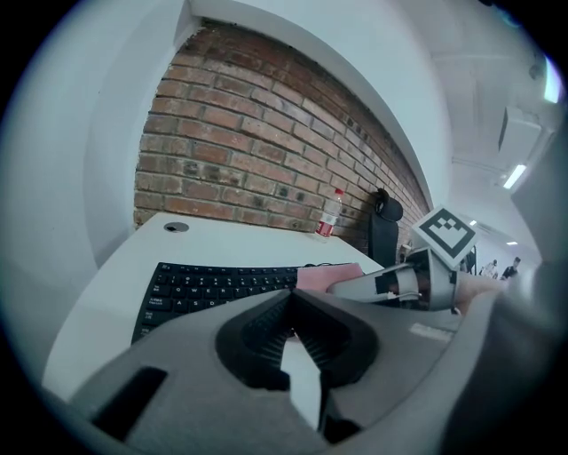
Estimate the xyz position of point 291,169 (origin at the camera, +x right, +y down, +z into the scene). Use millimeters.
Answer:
(15, -216, 482)

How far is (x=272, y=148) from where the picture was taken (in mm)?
424

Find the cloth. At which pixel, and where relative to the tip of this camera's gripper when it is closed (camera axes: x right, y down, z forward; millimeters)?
[324, 277], offset (44, 18, 68)

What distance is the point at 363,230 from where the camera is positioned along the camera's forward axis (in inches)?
32.87

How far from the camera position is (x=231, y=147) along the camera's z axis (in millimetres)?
369

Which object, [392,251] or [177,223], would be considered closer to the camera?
[177,223]

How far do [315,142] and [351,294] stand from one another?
0.538 meters

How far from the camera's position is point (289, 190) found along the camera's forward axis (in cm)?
51.1

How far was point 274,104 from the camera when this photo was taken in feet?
1.194

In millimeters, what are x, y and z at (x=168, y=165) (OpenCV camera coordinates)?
(-361, -185, 306)

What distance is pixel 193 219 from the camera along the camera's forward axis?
14.99 inches

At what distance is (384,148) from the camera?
0.660 metres

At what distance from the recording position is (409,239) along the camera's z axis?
1514 mm

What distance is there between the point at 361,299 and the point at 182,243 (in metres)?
0.347

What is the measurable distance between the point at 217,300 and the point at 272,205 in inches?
15.72

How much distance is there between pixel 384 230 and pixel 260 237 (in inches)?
27.35

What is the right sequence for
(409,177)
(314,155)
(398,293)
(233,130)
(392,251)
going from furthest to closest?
(409,177)
(392,251)
(314,155)
(233,130)
(398,293)

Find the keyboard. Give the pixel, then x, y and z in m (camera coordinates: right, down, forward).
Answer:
(204, 289), at (-0.108, 0.082, 0.150)

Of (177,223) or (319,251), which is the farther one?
(319,251)
